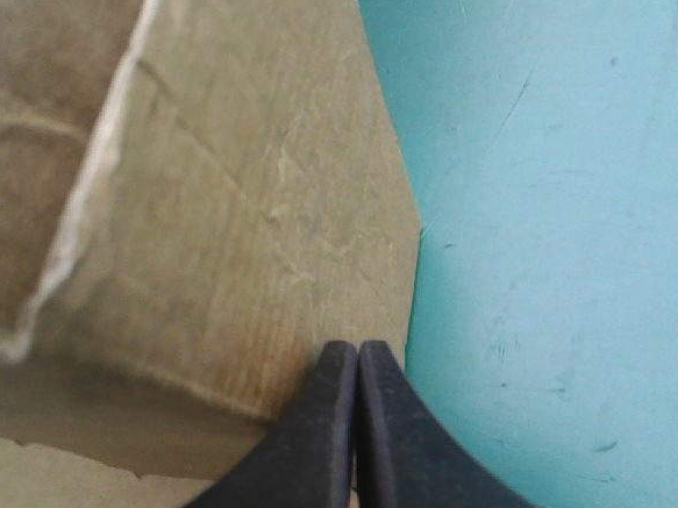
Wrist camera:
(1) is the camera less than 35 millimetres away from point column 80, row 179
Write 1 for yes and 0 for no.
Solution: 0
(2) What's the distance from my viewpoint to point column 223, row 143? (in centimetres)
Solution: 8.8 centimetres
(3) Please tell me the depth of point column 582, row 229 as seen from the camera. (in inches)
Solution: 8.9 inches
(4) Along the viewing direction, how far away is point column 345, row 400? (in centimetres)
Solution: 9.4 centimetres
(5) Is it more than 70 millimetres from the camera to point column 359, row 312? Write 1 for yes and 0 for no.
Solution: 1
